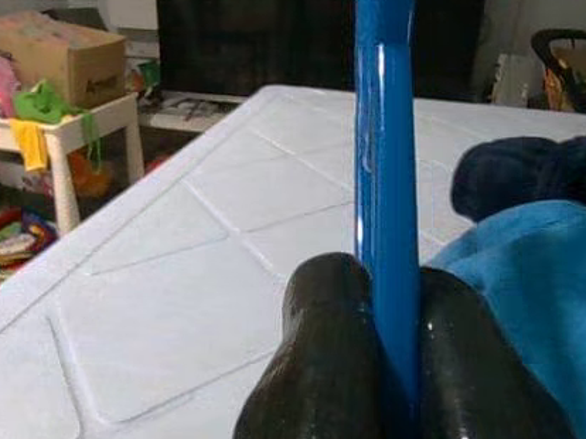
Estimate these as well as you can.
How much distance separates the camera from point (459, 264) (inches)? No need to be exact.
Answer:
about 7 in
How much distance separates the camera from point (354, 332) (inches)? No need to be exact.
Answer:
about 3 in
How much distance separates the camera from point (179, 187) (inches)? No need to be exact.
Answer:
about 17 in
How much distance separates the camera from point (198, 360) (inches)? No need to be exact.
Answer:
about 10 in
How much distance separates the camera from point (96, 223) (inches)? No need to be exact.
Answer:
about 15 in
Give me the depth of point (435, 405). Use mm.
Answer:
about 62 mm
